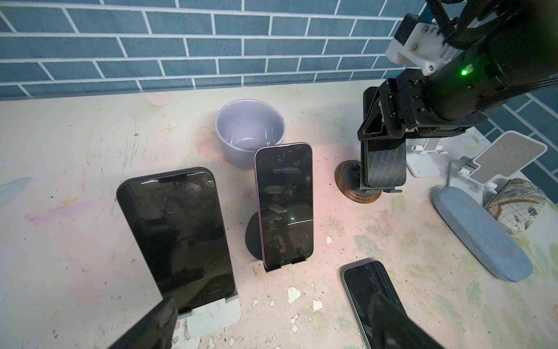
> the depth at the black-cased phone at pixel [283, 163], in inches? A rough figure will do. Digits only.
9
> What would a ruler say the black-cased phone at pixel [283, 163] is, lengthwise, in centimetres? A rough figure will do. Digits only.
14
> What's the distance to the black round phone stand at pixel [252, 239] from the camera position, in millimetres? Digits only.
307
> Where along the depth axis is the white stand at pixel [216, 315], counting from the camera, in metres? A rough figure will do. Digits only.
0.25
